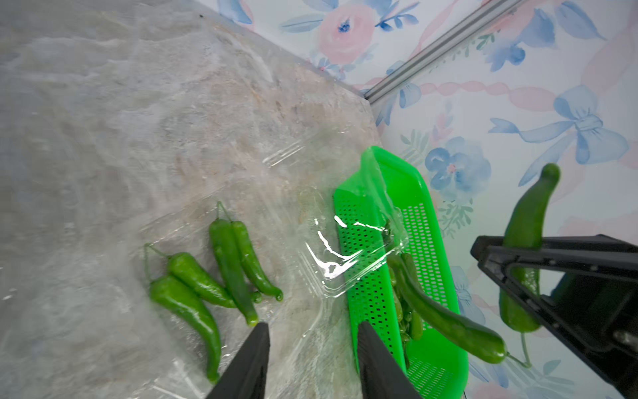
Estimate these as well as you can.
* **depth at the spot at pixel (132, 126):** 0.22 metres
* **distant one of the spot at pixel (436, 49), the spot at pixel (570, 94):** The spot at pixel (436, 49)
* **Euclidean distance the spot at pixel (435, 339) to the spot at pixel (132, 126):** 0.58 metres
* **the spot at pixel (570, 94)–the spot at pixel (87, 121) distance:** 0.75 metres
* **greater camera distance (the spot at pixel (435, 339), the spot at pixel (87, 121)):** The spot at pixel (435, 339)
* **the spot at pixel (293, 349) distance to camera:** 0.28 metres
* **the spot at pixel (436, 49) to the spot at pixel (293, 349) straight line:** 0.69 metres
* **camera depth of the spot at pixel (477, 384):** 0.57 metres
